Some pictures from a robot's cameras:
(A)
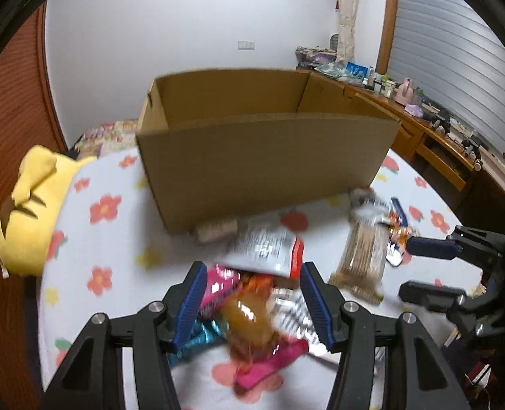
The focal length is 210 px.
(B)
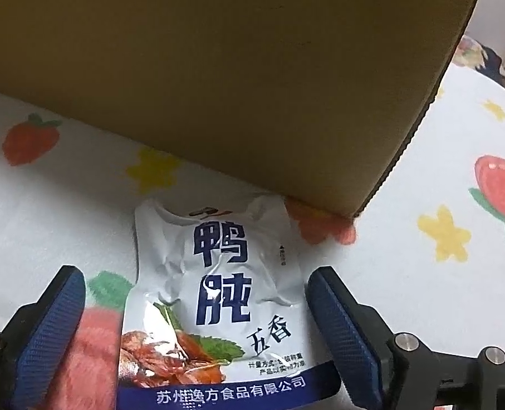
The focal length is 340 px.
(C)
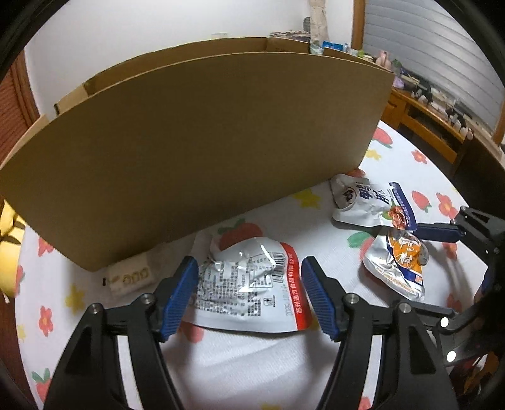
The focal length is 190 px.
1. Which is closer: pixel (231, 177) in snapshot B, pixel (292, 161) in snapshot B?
Pixel (292, 161) in snapshot B.
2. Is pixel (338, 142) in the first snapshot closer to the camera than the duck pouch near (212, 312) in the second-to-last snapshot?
No.
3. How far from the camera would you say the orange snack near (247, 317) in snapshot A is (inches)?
5.2 inches.
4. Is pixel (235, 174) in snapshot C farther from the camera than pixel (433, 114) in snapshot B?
No.
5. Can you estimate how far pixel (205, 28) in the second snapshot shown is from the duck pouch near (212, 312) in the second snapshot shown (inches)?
3.3 inches.
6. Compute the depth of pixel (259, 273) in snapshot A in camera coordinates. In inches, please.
6.9 inches.
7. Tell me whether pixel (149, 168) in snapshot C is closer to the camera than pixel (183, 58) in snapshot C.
Yes.
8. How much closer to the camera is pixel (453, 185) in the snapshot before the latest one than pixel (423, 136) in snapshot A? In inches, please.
29.6 inches.
